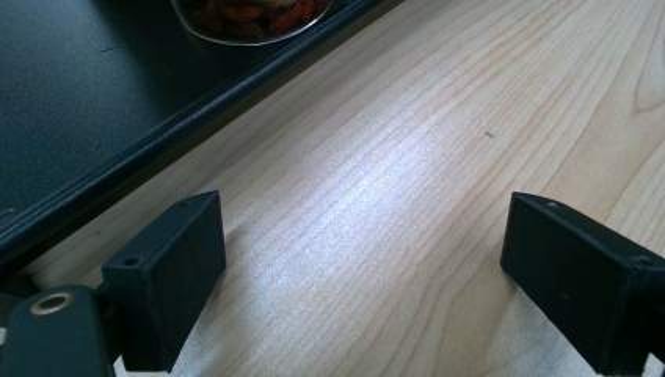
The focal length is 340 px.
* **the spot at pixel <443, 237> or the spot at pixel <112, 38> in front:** the spot at pixel <443, 237>
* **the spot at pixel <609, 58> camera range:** 14 cm
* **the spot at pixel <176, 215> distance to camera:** 7 cm
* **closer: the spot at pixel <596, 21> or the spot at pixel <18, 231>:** the spot at pixel <18, 231>
